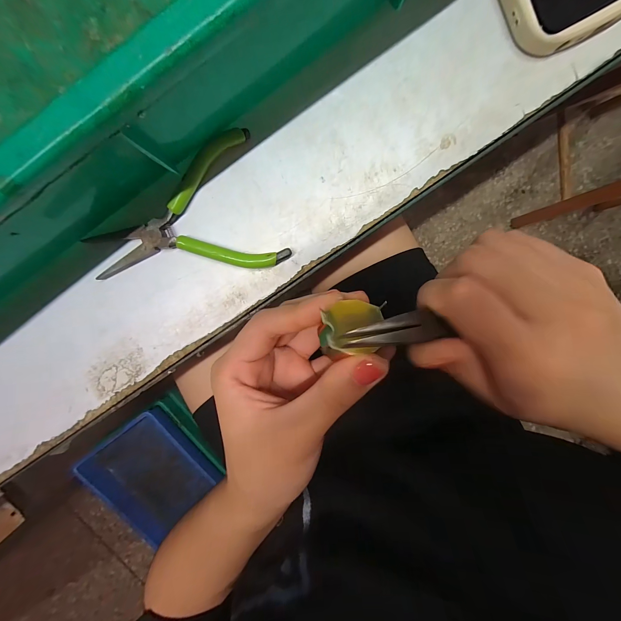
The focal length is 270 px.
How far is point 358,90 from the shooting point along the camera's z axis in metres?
0.161

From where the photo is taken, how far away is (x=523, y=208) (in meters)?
0.884

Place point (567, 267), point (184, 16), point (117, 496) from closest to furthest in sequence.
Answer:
point (184, 16) < point (567, 267) < point (117, 496)

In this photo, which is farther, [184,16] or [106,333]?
[106,333]

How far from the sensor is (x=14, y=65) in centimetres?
15.4

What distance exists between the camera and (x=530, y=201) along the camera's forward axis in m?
0.882

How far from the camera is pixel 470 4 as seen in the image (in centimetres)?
15.5

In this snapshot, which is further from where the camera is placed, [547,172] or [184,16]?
[547,172]

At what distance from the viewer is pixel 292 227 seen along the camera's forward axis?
0.564ft

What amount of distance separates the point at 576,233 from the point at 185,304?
4.030 ft

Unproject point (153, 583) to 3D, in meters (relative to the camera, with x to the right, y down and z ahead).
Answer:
(-0.127, 0.220, 0.218)

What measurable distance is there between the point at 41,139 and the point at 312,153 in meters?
0.124

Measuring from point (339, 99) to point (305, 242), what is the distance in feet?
0.283

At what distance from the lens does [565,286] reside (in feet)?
0.369

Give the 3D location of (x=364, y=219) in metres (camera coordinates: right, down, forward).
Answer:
(0.034, -0.058, 0.172)

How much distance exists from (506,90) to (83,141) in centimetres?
22.0

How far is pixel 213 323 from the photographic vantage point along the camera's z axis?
180mm

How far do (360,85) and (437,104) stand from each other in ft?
0.156

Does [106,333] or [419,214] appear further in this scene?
[419,214]

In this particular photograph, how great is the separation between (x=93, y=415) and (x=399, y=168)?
10.33 inches

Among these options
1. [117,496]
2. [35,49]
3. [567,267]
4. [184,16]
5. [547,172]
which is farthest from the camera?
[547,172]

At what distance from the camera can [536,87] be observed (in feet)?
0.533

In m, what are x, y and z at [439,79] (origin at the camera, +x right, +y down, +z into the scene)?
(0.076, -0.137, 0.160)
